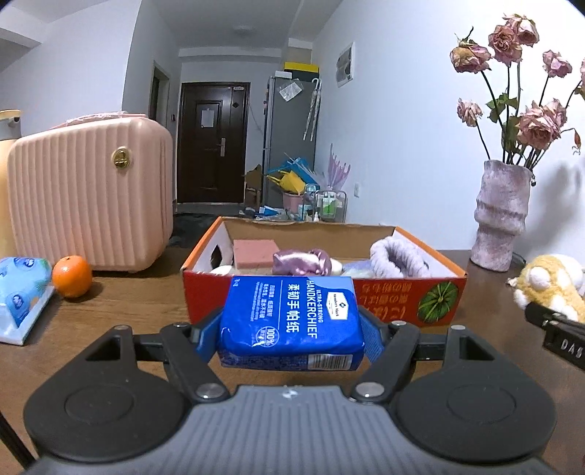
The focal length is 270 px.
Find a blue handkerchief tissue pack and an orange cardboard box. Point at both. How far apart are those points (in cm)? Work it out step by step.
Blue handkerchief tissue pack: pixel (291, 320), depth: about 12.6 cm
Orange cardboard box: pixel (395, 298), depth: about 27.9 cm
Difference in the image plane: about 11.6 cm
Depth difference = 27.9 - 12.6 = 15.3 cm
Distance = sqrt(difference in the image plane^2 + depth difference^2) = sqrt(11.6^2 + 15.3^2) = 19.2 cm
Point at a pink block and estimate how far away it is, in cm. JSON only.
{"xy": [254, 252], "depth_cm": 42.0}
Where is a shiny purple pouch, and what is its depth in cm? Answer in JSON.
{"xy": [302, 261], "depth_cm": 32.0}
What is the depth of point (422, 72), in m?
1.000
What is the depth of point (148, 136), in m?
0.314
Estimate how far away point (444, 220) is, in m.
0.982
